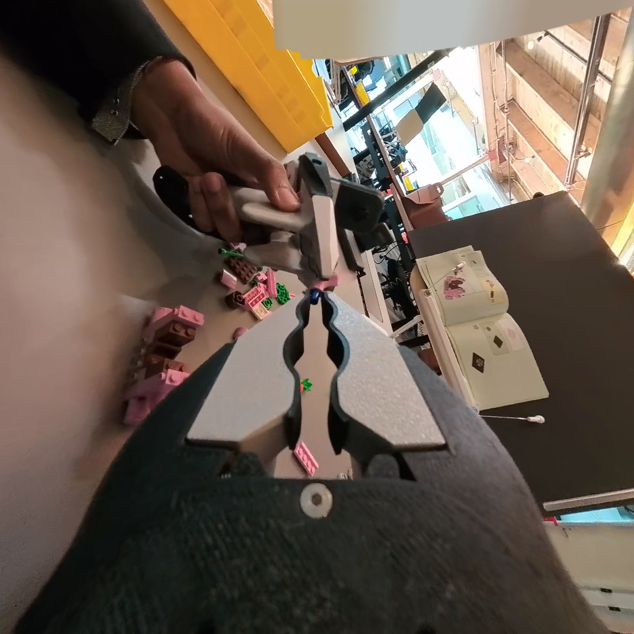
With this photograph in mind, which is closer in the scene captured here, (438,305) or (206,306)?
(206,306)

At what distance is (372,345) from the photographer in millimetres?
94

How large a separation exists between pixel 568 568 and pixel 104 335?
759.9 centimetres

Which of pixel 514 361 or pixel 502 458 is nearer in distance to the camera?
pixel 502 458

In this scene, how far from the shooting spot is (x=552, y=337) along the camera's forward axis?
402 mm

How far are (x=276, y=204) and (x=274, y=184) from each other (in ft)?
0.050

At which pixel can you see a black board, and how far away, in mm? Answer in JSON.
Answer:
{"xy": [566, 343], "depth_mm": 395}

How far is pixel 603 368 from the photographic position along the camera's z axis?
37.8 cm

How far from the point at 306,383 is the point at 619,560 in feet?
24.698

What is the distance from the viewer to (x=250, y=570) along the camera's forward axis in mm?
42

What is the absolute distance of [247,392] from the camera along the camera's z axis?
3.00 inches

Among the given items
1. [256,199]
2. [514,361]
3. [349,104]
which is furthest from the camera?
[349,104]

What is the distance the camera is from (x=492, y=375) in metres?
0.397

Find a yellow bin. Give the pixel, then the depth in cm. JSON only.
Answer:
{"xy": [274, 85], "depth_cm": 43.3}

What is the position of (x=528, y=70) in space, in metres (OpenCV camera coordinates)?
(3.679, -4.293, 4.650)

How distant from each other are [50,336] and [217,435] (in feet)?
0.464

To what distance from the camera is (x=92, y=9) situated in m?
0.176

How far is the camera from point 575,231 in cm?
44.7

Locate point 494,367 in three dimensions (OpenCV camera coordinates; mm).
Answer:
(265, 76, 399)

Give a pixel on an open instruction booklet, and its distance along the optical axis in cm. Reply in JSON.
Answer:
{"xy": [481, 336], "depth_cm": 41.5}
